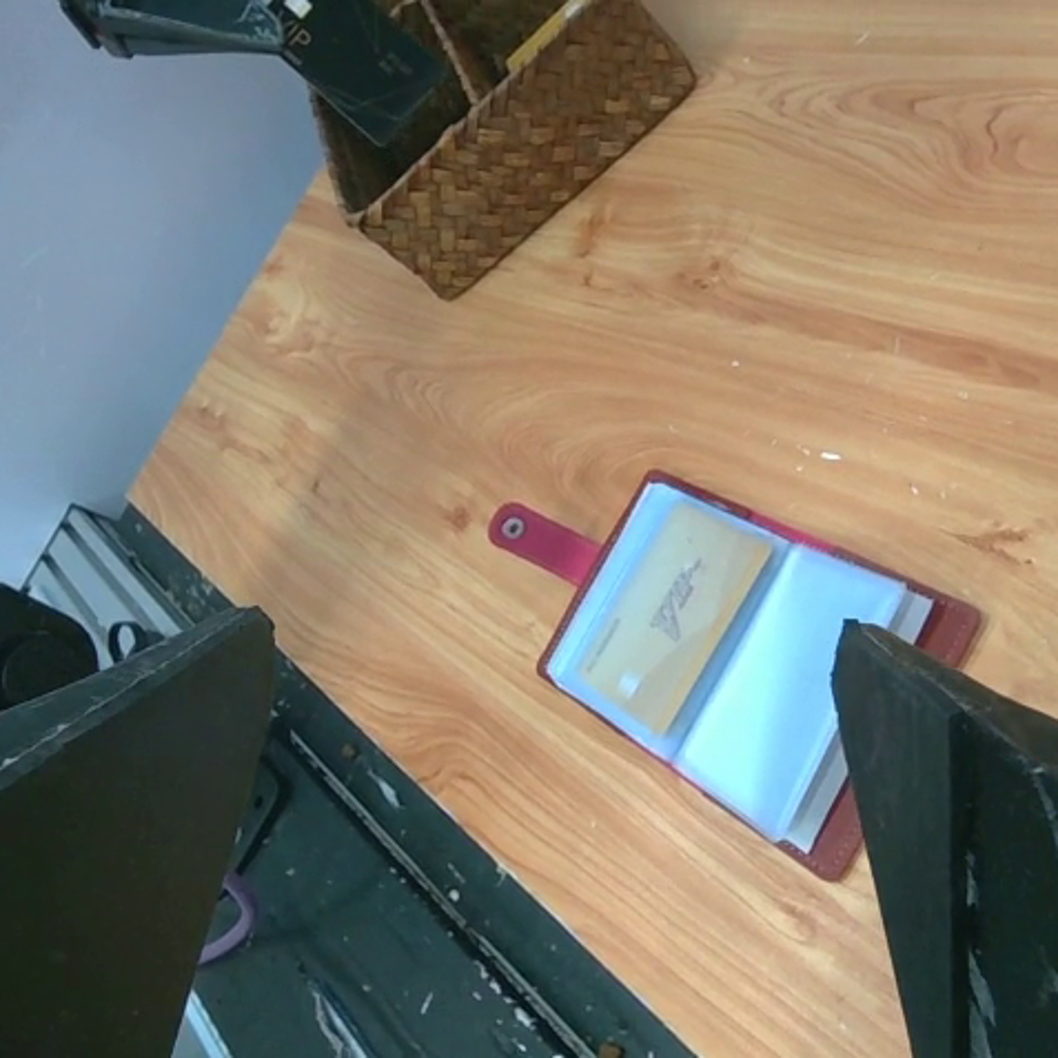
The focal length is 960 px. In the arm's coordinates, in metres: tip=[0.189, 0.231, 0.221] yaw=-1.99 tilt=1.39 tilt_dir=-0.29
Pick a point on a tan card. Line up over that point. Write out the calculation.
Tan card: at (704, 560)
Spot straight below the gripper: (942, 826)
Offset right in the image ≈ -0.074 m
Offset up in the image ≈ 0.108 m
Image right, in the arm's axes = (cos(yaw), sin(yaw)) = (cos(-1.99), sin(-1.99)) = (-0.407, -0.913)
Image up, in the arm's axes = (-sin(yaw), cos(yaw)) = (0.913, -0.407)
Move = offset right × image right + offset up × image up = -0.074 × (-0.407, -0.913) + 0.108 × (0.913, -0.407) = (0.129, 0.024) m
Target = tip + move = (0.189, 0.231) + (0.129, 0.024) = (0.318, 0.255) m
Length of the move = √(0.129² + 0.024²) = 0.131 m
Lined up before moving (within 0.02 m)? 0.131 ≥ 0.02, so no
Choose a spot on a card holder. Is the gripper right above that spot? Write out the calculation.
Card holder: at (744, 730)
Spot straight below the gripper: (942, 826)
Offset right in the image ≈ -0.061 m
Offset up in the image ≈ 0.037 m
Image right, in the arm's axes = (cos(yaw), sin(yaw)) = (cos(-1.99), sin(-1.99)) = (-0.407, -0.913)
Image up, in the arm's axes = (-sin(yaw), cos(yaw)) = (0.913, -0.407)
Move = offset right × image right + offset up × image up = -0.061 × (-0.407, -0.913) + 0.037 × (0.913, -0.407) = (0.059, 0.041) m
Target = tip + move = (0.189, 0.231) + (0.059, 0.041) = (0.248, 0.272) m
Length of the move = √(0.059² + 0.041²) = 0.072 m
Lined up (within 0.02 m)? 0.072 ≥ 0.02, so no
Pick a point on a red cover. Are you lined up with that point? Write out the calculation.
Red cover: at (529, 535)
Spot straight below the gripper: (942, 826)
Offset right in the image ≈ -0.169 m
Offset up in the image ≈ 0.149 m
Image right, in the arm's axes = (cos(yaw), sin(yaw)) = (cos(-1.99), sin(-1.99)) = (-0.407, -0.913)
Image up, in the arm's axes = (-sin(yaw), cos(yaw)) = (0.913, -0.407)
Move = offset right × image right + offset up × image up = -0.169 × (-0.407, -0.913) + 0.149 × (0.913, -0.407) = (0.205, 0.094) m
Target = tip + move = (0.189, 0.231) + (0.205, 0.094) = (0.394, 0.325) m
Length of the move = √(0.205² + 0.094²) = 0.226 m
Lined up (within 0.02 m)? 0.226 ≥ 0.02, so no
